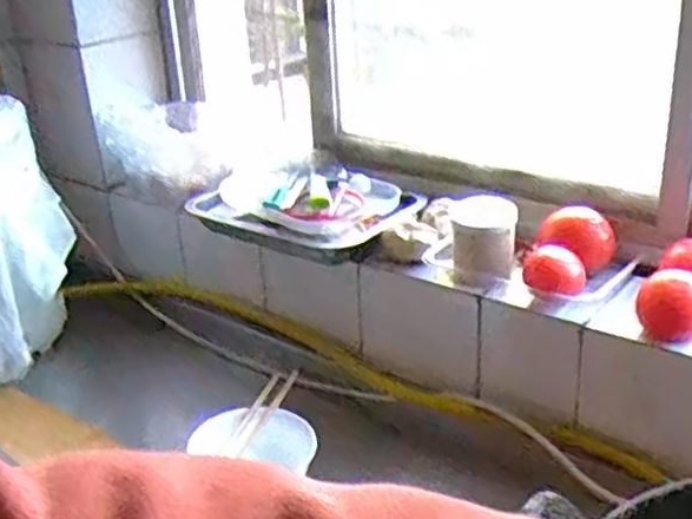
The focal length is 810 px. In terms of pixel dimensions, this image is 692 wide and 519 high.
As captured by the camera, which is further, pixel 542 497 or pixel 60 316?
pixel 60 316

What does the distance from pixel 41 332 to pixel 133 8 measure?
478 millimetres

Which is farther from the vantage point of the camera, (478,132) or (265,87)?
(265,87)

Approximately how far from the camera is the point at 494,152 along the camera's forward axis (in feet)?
3.522

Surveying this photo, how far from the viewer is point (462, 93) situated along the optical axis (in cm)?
104.3

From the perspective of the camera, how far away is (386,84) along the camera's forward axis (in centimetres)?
100.2

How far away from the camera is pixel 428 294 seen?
33.54 inches

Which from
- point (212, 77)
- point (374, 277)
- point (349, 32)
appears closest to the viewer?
point (374, 277)

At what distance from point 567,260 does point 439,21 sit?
400 mm

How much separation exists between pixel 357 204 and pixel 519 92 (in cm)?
31.0

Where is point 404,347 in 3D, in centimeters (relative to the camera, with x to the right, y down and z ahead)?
(6.4, 9.5, 87.8)

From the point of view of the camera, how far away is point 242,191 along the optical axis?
98.7 centimetres

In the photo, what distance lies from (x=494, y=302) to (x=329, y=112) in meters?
0.359

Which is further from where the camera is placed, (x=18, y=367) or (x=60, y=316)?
(x=60, y=316)

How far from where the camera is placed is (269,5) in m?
1.433

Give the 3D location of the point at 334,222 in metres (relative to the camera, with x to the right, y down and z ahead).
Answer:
(-0.013, -0.040, 0.865)

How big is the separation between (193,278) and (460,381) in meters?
0.456

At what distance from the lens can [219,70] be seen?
1.267 meters

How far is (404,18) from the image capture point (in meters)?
0.982

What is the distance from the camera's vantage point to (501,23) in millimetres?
1035

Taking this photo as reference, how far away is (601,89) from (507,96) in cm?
12.2

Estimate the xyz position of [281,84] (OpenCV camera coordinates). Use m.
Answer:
(-0.119, -0.320, 1.483)

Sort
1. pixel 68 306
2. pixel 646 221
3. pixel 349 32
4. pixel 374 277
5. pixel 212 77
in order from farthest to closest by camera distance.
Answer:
pixel 212 77, pixel 68 306, pixel 349 32, pixel 374 277, pixel 646 221
